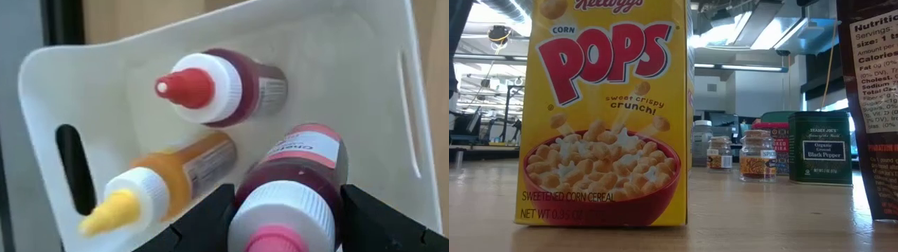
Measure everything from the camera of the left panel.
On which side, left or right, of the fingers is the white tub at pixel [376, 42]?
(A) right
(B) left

(A)

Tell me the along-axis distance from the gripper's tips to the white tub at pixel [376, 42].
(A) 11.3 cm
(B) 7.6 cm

(A)

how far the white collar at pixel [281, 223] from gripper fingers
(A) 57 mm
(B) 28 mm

(B)

